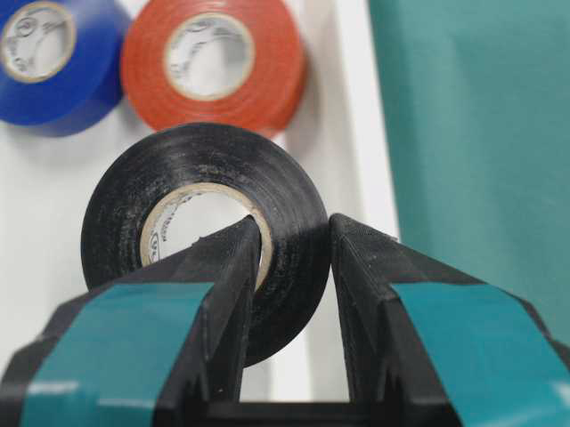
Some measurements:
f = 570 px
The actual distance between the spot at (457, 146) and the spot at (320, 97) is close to 2.3 in.
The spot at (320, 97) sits 9.2 in from the camera.
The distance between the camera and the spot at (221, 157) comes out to 5.6 in.
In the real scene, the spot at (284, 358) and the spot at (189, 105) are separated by 4.2 in, point to point.
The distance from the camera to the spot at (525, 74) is 8.7 in.
